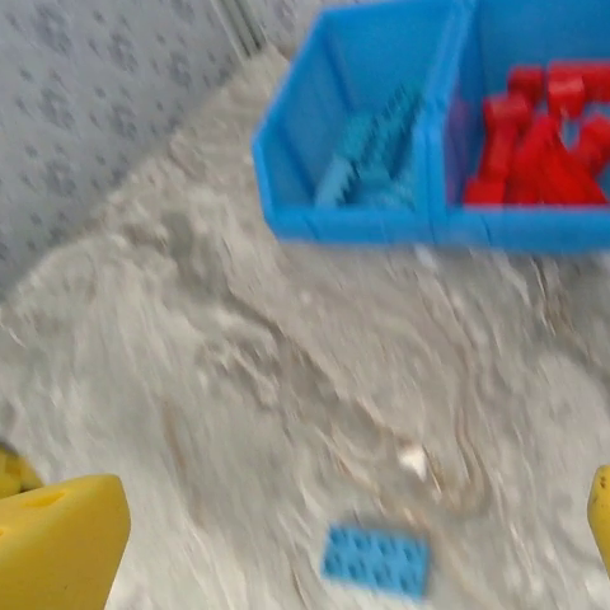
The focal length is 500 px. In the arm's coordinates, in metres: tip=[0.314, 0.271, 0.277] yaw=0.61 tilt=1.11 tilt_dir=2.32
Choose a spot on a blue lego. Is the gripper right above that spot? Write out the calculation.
Blue lego: pixel (378, 559)
Going straight down, the gripper lands: below the picture
Gap right in the picture ≈ -0.055 m
Gap up in the picture ≈ 0.031 m
Picture right, in the arm's axes = (cos(yaw), sin(yaw)) = (cos(0.61), sin(0.61)) = (0.820, 0.573)
Picture up, in the arm's axes = (-sin(yaw), cos(yaw)) = (-0.573, 0.820)
Move = gap right × picture right + gap up × picture up = -0.055 × (0.820, 0.573) + 0.031 × (-0.573, 0.820) = (-0.063, -0.006) m
Goal = tip + move = (0.314, 0.271) + (-0.063, -0.006) = (0.251, 0.265) m
Distance to move = √((-0.063)² + (-0.006)²) = 0.063 m
Lined up (within 0.02 m)? 0.063 ≥ 0.02, so no
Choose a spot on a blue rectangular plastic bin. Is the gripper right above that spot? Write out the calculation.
Blue rectangular plastic bin: pixel (456, 47)
Going straight down, the gripper lands: below the picture
Gap right in the picture ≈ 0.058 m
Gap up in the picture ≈ 0.384 m
Picture right, in the arm's axes = (cos(yaw), sin(yaw)) = (cos(0.61), sin(0.61)) = (0.820, 0.573)
Picture up, in the arm's axes = (-sin(yaw), cos(yaw)) = (-0.573, 0.820)
Move = gap right × picture right + gap up × picture up = 0.058 × (0.820, 0.573) + 0.384 × (-0.573, 0.820) = (-0.172, 0.348) m
Goal = tip + move = (0.314, 0.271) + (-0.172, 0.348) = (0.142, 0.619) m
Distance to move = √((-0.172)² + 0.348²) = 0.388 m
Lined up (within 0.02 m)? 0.388 ≥ 0.02, so no
